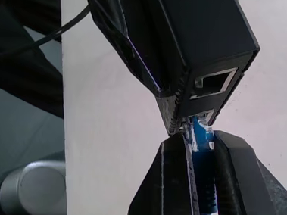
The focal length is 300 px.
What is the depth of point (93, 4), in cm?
8.8
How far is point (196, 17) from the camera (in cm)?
7.0
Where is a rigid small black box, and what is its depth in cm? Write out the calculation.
Position in the image: (185, 22)
Edges: (159, 39), (248, 25)
Size in pixels = sqrt((248 - 159)^2 + (39 - 25)^2) = 90 px
Physical size: about 2.2 cm
Distance from the camera = focal length * physical size / size in pixels = 300 * 2.2 / 90 = 7.3 cm
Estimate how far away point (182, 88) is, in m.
0.075
